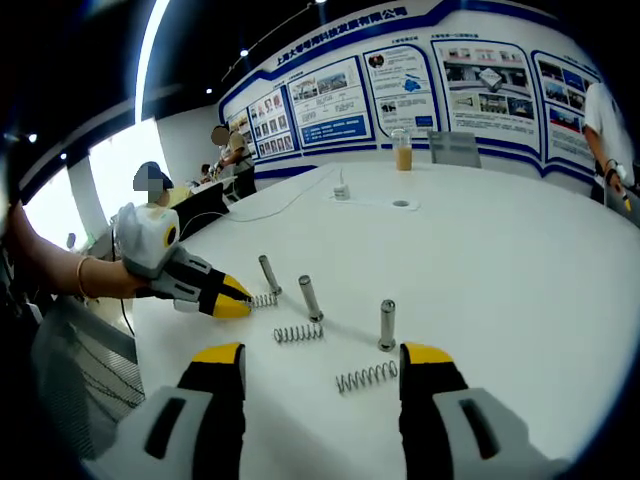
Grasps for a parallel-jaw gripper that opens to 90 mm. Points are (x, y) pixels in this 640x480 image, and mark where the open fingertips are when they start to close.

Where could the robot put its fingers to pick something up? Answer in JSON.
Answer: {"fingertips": [[371, 321], [404, 335]]}

